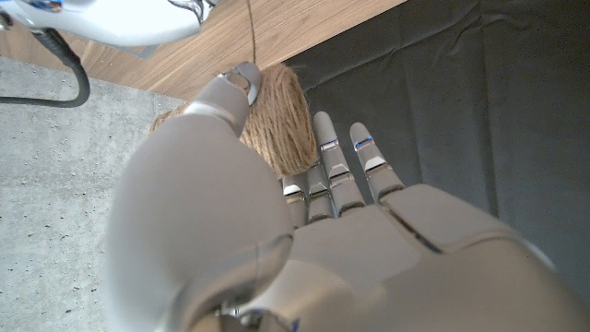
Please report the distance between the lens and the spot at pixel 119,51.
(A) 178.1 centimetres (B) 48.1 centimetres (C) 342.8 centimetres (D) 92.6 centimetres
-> (B) 48.1 centimetres
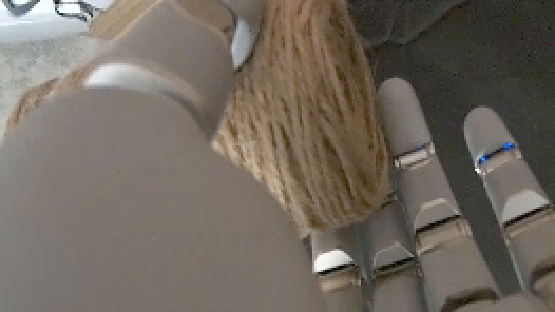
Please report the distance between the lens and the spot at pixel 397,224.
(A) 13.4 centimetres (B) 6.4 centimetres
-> (A) 13.4 centimetres
